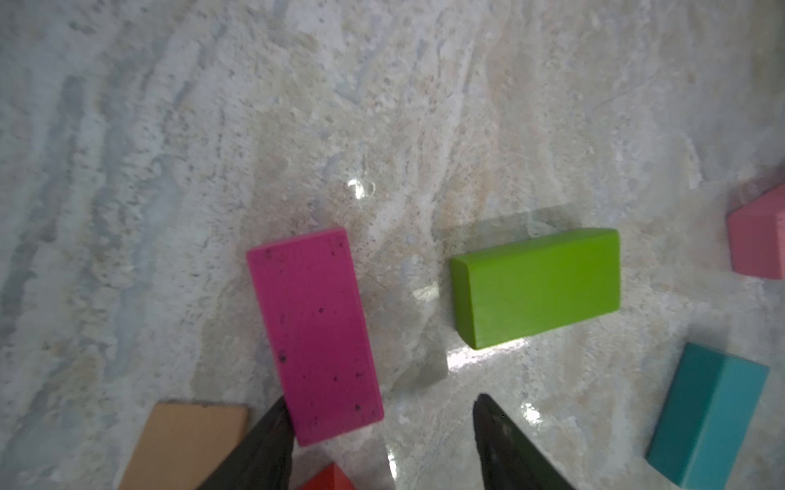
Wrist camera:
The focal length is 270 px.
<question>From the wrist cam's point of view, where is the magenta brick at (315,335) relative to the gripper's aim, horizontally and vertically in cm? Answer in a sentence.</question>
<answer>To aim the arm at the magenta brick at (315,335), jog it 2.1 cm left and 3.1 cm up.</answer>
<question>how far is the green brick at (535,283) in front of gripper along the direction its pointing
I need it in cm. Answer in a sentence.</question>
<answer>The approach depth from the fingertips to the green brick at (535,283) is about 1.6 cm.</answer>
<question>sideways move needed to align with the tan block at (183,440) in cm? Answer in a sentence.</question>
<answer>The sideways correction needed to align the end effector with the tan block at (183,440) is 6.4 cm left.</answer>
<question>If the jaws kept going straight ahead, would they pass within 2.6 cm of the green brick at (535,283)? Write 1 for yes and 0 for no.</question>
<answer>0</answer>
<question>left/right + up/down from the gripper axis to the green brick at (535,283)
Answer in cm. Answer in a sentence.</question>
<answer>Aligning the claw with the green brick at (535,283) in the tool frame takes 5.1 cm right and 3.6 cm up.</answer>
